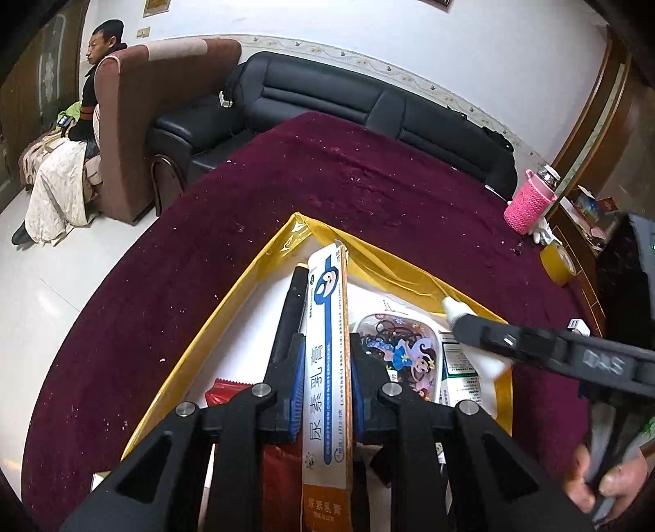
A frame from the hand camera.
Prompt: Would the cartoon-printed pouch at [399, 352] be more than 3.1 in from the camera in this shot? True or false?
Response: true

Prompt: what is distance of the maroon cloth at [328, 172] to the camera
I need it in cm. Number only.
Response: 33.9

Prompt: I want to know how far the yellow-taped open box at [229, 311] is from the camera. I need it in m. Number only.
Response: 0.148

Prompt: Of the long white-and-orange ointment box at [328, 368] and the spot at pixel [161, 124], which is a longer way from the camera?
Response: spot at pixel [161, 124]

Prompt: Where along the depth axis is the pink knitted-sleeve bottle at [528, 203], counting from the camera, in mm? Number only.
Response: 412

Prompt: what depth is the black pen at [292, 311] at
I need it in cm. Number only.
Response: 17.3

